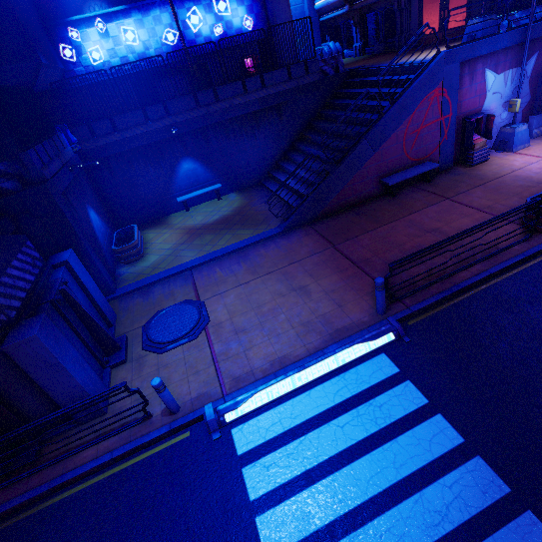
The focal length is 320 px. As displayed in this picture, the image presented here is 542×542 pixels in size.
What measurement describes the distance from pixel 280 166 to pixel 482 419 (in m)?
14.7

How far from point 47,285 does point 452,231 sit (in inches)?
466

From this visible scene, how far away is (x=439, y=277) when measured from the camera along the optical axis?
338 inches

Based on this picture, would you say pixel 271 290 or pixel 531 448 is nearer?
pixel 531 448

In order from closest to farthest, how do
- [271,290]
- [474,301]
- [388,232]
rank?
[474,301], [271,290], [388,232]

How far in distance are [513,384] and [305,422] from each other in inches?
161

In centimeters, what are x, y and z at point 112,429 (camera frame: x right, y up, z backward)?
(-354, -353, -730)

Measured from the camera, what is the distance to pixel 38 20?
16.2 m

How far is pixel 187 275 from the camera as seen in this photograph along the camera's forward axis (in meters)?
11.9

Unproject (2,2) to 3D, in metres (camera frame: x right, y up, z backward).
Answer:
(-10.33, 10.35, -12.13)

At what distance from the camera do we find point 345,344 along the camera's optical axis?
7.63 meters

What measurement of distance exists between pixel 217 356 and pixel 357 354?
139 inches

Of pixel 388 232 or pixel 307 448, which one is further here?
pixel 388 232

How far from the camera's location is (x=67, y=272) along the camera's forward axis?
8.90 m

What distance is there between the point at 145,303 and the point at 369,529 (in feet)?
29.2

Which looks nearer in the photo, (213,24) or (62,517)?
(62,517)

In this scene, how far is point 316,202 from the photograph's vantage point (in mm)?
12760

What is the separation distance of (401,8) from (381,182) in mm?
14413

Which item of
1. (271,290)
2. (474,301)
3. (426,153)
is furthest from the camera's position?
(426,153)

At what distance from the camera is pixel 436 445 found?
5654 millimetres

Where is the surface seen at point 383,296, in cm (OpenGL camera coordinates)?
(277, -62, -781)

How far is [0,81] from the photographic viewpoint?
41.1 ft

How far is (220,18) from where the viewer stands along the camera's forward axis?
62.9 feet
